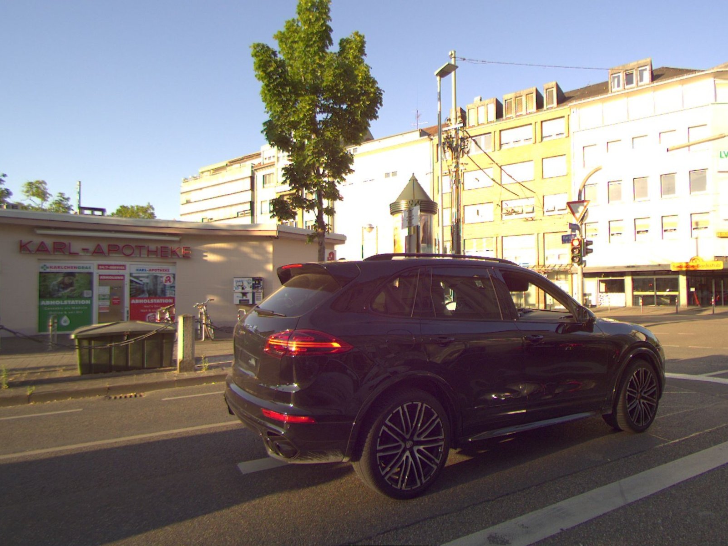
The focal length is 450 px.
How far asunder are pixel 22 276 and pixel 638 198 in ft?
123

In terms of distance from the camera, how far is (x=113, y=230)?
54.8ft

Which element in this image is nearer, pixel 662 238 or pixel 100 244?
pixel 100 244

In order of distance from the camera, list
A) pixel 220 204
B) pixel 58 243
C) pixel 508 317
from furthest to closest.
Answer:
1. pixel 220 204
2. pixel 58 243
3. pixel 508 317

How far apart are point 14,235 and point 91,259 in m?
2.25

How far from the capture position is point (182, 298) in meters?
17.9

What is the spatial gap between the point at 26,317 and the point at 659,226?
3816cm

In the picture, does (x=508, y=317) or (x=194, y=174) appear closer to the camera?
(x=508, y=317)

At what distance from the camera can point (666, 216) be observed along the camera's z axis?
107ft

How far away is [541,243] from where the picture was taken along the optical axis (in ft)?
125

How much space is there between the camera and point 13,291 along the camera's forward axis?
15.4 metres

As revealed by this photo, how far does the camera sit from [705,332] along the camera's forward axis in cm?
1326

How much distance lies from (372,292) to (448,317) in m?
0.69

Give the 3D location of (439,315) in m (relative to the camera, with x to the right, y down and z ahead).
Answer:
(0.58, 0.32, 3.38)

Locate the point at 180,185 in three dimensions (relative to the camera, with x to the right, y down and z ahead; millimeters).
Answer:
(-28222, -12955, 71205)

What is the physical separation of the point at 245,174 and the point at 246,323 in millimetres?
61517

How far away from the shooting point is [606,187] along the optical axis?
126 feet

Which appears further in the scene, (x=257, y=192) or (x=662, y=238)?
(x=257, y=192)

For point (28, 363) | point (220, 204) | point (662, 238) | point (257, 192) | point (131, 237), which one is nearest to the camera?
point (28, 363)

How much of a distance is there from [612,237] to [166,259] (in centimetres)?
3237

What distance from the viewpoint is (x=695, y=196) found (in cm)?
3137

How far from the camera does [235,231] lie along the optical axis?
18212 millimetres

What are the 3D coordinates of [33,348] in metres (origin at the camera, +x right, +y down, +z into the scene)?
(-7.98, 1.77, 11.32)
